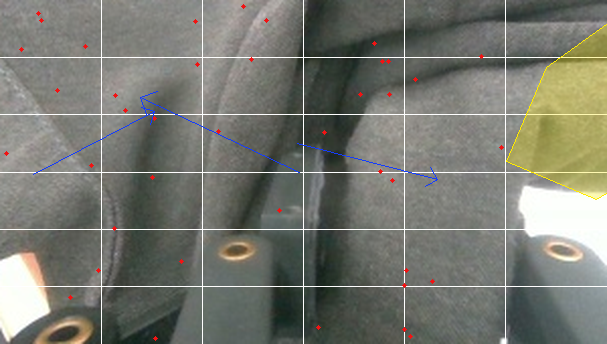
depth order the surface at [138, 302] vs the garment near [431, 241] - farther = surface at [138, 302]
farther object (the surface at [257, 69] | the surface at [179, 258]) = surface at [179, 258]
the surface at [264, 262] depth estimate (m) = 0.07
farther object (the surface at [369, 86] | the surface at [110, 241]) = surface at [110, 241]
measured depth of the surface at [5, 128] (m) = 0.14
